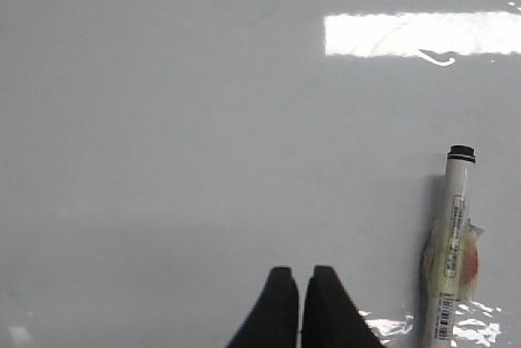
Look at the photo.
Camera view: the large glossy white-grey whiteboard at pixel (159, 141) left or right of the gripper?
The large glossy white-grey whiteboard at pixel (159, 141)? left.

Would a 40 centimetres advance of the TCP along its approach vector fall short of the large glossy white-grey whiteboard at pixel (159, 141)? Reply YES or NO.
NO.

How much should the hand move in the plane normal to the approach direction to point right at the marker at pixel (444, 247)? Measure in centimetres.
In the gripper's frame, pointing the fingers straight at the marker at pixel (444, 247) calls for a shift of 7.9 centimetres to the right and 8.1 centimetres down.

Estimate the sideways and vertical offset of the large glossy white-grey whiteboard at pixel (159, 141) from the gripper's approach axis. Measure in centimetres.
It's 8.2 centimetres to the left and 3.8 centimetres down.

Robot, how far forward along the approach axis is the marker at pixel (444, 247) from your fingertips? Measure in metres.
0.161 metres forward.

